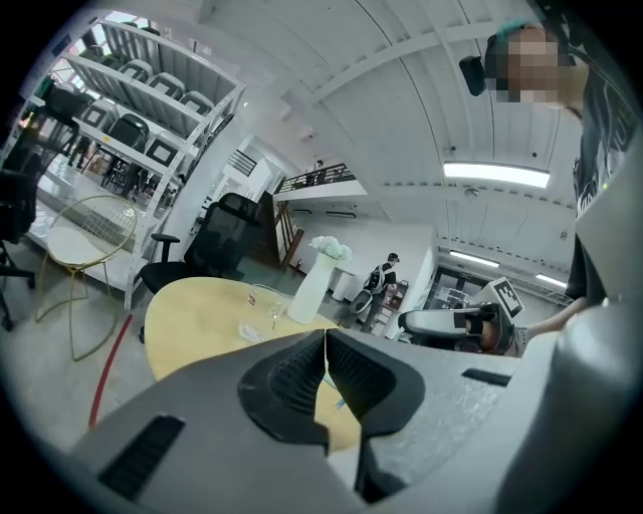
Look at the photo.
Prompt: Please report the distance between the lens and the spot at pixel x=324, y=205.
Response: ~498 cm.

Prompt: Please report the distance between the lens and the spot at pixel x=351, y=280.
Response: ~379 cm.

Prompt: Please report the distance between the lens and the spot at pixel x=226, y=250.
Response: ~107 cm.

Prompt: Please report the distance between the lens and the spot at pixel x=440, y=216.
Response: ~265 cm.

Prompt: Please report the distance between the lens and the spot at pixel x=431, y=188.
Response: ~208 cm.

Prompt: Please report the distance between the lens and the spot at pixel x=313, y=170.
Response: ~518 cm.

